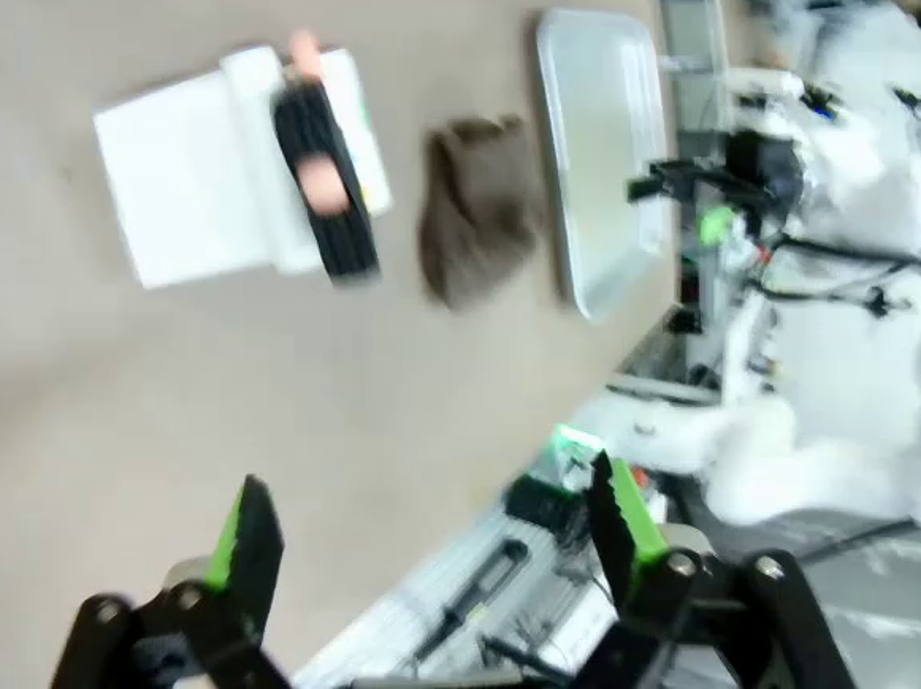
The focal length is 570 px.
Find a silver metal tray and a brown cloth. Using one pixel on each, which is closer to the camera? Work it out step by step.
Silver metal tray: pixel (596, 56), depth: about 66.5 cm
Brown cloth: pixel (482, 220), depth: about 47.6 cm
Depths: 47.6 < 66.5
Closer: brown cloth
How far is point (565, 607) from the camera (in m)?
1.023
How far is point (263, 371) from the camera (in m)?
0.372
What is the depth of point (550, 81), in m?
0.557
